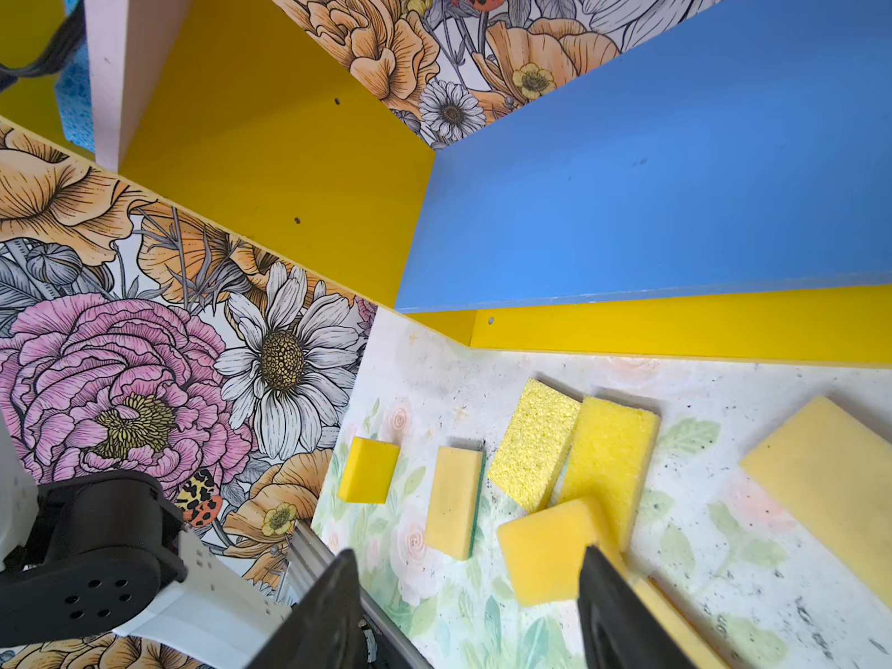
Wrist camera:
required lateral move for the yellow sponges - Right
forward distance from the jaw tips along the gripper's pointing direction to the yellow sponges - 7 in
